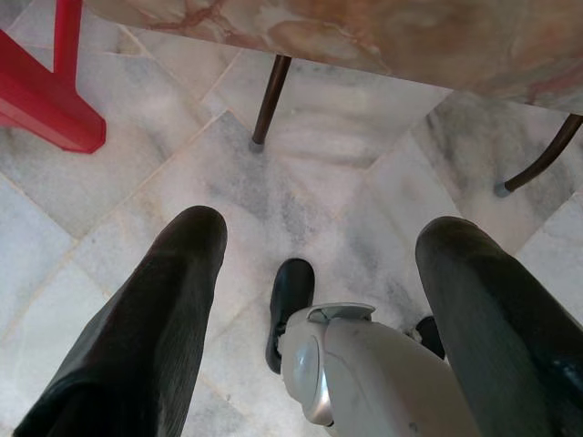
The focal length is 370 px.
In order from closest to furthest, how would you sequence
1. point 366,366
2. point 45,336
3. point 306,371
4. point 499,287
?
point 499,287 → point 366,366 → point 306,371 → point 45,336

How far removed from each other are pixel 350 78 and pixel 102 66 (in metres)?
0.440

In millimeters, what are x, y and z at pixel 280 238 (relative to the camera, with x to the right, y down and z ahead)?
(-28, 36, 658)

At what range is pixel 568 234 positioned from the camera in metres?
0.726

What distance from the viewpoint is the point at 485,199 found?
70.6cm

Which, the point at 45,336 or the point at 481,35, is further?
the point at 45,336

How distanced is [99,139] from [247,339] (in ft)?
1.390

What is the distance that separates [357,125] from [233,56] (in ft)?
0.838

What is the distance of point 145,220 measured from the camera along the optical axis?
631mm

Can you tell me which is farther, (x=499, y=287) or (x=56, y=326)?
(x=56, y=326)

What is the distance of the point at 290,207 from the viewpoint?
26.04 inches

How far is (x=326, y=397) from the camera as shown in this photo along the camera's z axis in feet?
0.966

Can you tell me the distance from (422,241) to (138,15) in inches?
15.45

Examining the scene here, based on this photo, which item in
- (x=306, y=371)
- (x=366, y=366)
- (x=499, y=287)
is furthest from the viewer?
(x=306, y=371)

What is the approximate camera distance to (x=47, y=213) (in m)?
0.614

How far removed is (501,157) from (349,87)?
326 mm

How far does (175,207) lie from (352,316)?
428 millimetres

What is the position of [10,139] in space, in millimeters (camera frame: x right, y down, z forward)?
(-480, -131, 612)

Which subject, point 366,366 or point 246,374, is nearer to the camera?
point 366,366

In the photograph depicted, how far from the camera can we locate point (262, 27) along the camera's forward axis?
0.361 meters

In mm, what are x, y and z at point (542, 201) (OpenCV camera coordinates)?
(486, -32, 720)

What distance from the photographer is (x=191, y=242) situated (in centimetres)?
8.4

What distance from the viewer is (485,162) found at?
707mm
